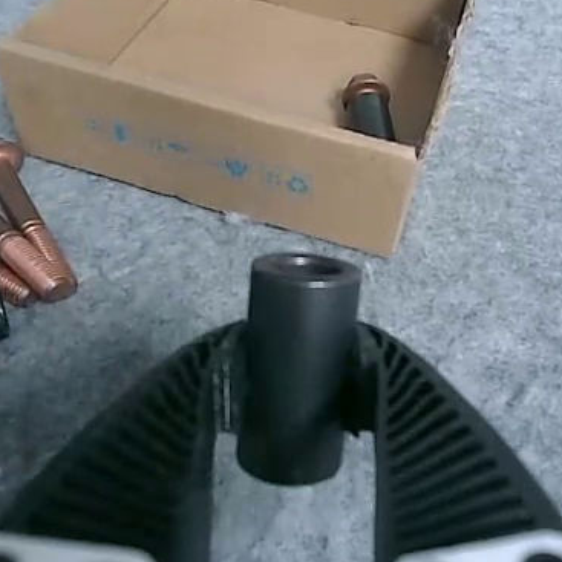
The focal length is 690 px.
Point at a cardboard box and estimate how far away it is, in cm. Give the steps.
Location: (187, 71)
Edge pixels: (47, 3), (441, 107)
Size in the image = sqrt((441 - 47)**2 + (107 - 3)**2) = 407 px
Real size ~ 16.9 cm
Distance from the camera = focal length * real size / size in the image = 690 * 16.9 / 407 = 28.7 cm
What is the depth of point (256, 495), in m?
0.191
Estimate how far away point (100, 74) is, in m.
0.230
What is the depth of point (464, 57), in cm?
34.8
